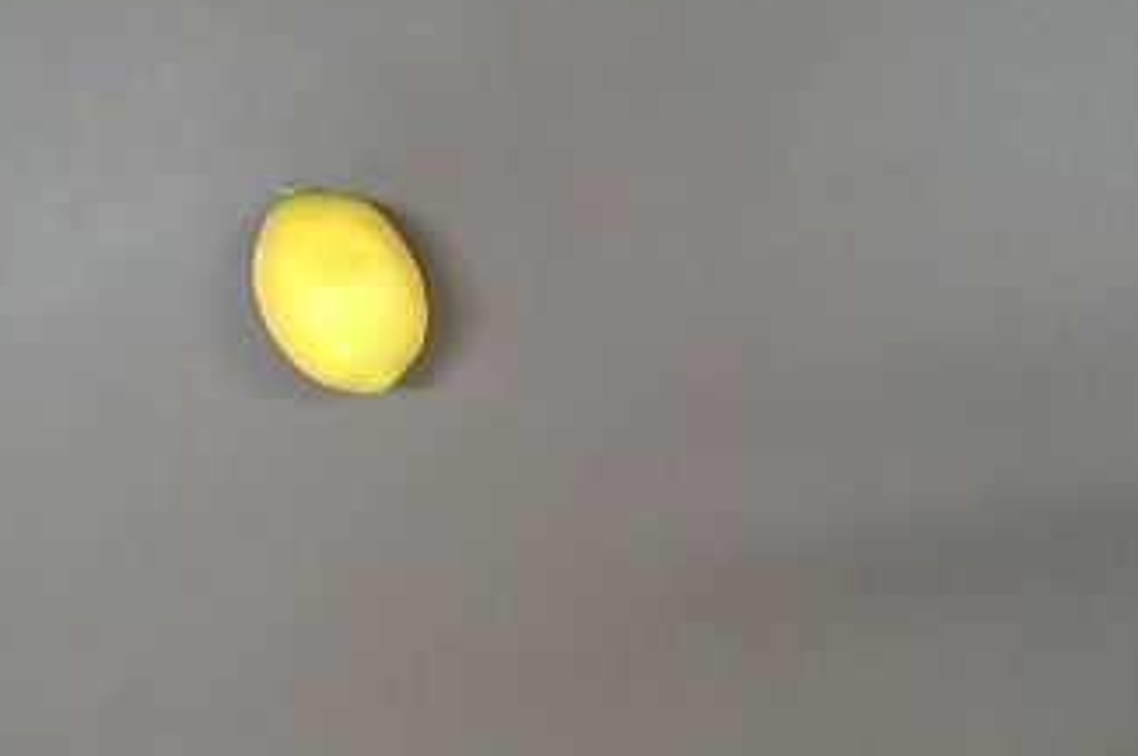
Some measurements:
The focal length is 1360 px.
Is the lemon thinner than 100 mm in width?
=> Yes.
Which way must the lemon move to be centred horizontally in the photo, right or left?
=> right
